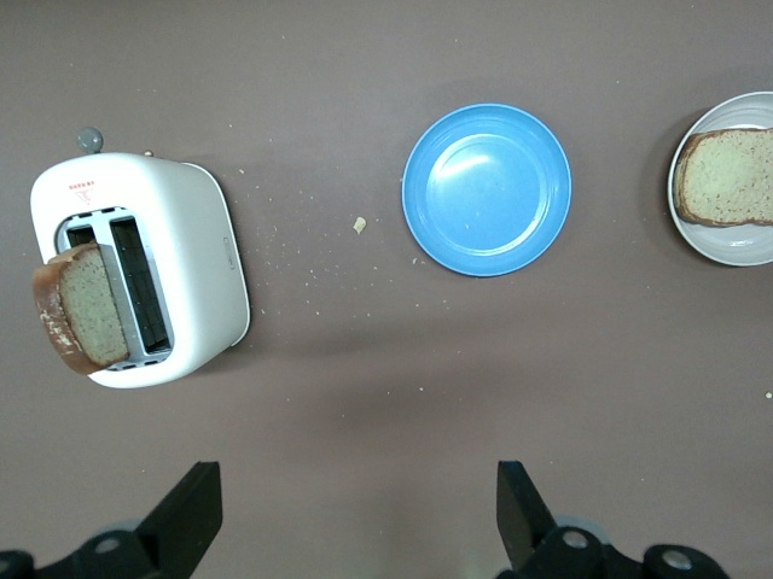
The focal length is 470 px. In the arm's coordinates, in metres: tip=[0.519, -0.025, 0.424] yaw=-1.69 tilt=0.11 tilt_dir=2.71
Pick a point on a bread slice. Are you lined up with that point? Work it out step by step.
Bread slice: at (74, 296)
Where the gripper would land: (393, 278)
Offset right in the image ≈ -0.257 m
Offset up in the image ≈ 0.024 m (measured in the arm's xy plane; from this camera angle, the point appears below the landing spot)
Image right, in the arm's axes = (cos(yaw), sin(yaw)) = (cos(-1.69), sin(-1.69)) = (-0.119, -0.993)
Image up, in the arm's axes = (-sin(yaw), cos(yaw)) = (0.993, -0.119)
Move = offset right × image right + offset up × image up = -0.257 × (-0.119, -0.993) + 0.024 × (0.993, -0.119) = (0.054, 0.252) m
Goal = tip + move = (0.519, -0.025) + (0.054, 0.252) = (0.573, 0.227) m
Length of the move = √(0.054² + 0.252²) = 0.258 m
Lined up (within 0.02 m)? 0.258 ≥ 0.02, so no
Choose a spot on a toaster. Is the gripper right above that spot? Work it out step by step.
Toaster: at (153, 211)
Where the gripper would land: (393, 278)
Offset right in the image ≈ -0.211 m
Offset up in the image ≈ 0.091 m
Image right, in the arm's axes = (cos(yaw), sin(yaw)) = (cos(-1.69), sin(-1.69)) = (-0.119, -0.993)
Image up, in the arm's axes = (-sin(yaw), cos(yaw)) = (0.993, -0.119)
Move = offset right × image right + offset up × image up = -0.211 × (-0.119, -0.993) + 0.091 × (0.993, -0.119) = (0.115, 0.199) m
Goal = tip + move = (0.519, -0.025) + (0.115, 0.199) = (0.634, 0.174) m
Length of the move = √(0.115² + 0.199²) = 0.230 m
Lined up (within 0.02 m)? 0.230 ≥ 0.02, so no
